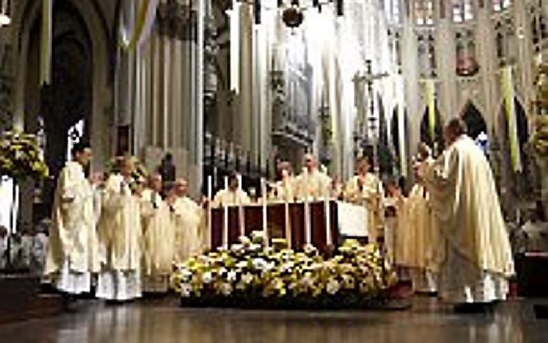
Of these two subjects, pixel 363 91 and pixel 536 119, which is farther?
pixel 363 91

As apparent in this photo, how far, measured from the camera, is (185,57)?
579 inches

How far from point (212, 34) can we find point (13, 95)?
5.47m

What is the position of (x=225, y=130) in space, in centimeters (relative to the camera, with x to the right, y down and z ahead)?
(-155, -131, 1947)

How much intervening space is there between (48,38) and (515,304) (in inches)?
283

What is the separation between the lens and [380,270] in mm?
6766

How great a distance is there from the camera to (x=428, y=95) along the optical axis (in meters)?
15.2

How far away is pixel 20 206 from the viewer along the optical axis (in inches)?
584

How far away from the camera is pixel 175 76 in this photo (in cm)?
1448

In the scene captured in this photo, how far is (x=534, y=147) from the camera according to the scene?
6.45 metres

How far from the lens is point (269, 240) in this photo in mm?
7574

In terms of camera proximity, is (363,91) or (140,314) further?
(363,91)

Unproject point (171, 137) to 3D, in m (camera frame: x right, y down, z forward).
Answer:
(-2.35, -0.78, 14.02)

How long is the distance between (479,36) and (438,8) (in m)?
3.71

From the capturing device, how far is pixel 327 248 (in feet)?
23.1

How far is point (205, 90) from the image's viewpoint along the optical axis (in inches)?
628

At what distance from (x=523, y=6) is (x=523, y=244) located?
22699mm

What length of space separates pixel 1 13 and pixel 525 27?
30333 millimetres

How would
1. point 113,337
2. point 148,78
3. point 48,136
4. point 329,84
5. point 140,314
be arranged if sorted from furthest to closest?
point 329,84 → point 48,136 → point 148,78 → point 140,314 → point 113,337

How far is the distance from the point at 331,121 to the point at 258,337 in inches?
866

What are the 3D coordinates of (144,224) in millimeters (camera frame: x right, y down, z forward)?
(-2081, 842, 9766)

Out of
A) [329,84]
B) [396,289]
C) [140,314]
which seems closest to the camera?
[140,314]

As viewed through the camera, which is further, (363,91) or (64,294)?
(363,91)
